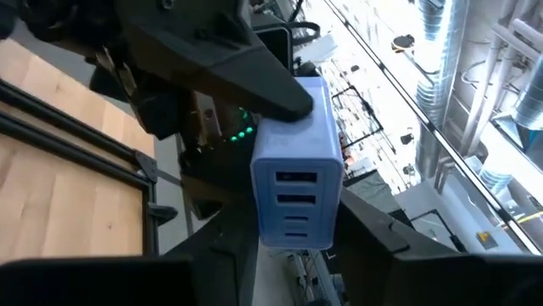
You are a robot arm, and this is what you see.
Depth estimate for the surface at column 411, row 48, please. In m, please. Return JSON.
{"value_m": 3.923}
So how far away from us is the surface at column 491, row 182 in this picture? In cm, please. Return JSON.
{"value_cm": 342.3}
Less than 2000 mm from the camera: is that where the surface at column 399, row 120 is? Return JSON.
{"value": false}
